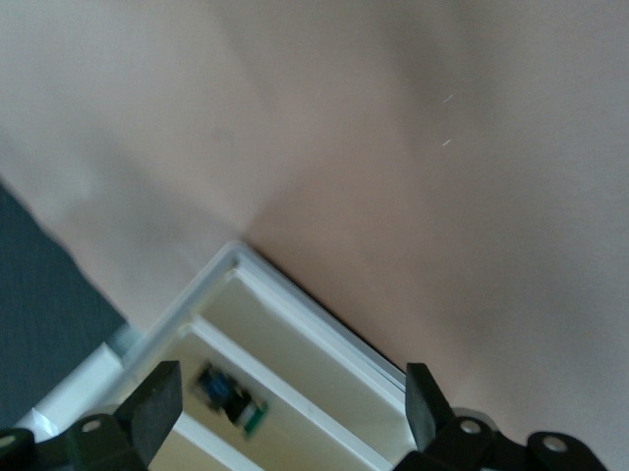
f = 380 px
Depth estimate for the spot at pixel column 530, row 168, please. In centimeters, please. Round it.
21 centimeters.
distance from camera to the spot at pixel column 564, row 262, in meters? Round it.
0.23 meters.
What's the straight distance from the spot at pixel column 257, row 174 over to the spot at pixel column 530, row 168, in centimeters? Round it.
20 centimeters.
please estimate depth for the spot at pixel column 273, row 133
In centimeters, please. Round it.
28 centimeters.
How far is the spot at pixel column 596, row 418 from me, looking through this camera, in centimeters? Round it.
30 centimeters.
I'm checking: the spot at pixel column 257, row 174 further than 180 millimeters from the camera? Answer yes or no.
Yes.
